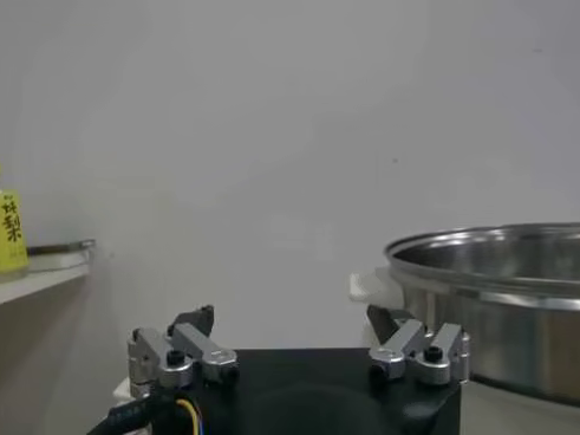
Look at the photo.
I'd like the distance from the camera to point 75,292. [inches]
25.4 in

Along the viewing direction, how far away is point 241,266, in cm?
62.8 cm

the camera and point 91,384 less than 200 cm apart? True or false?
True

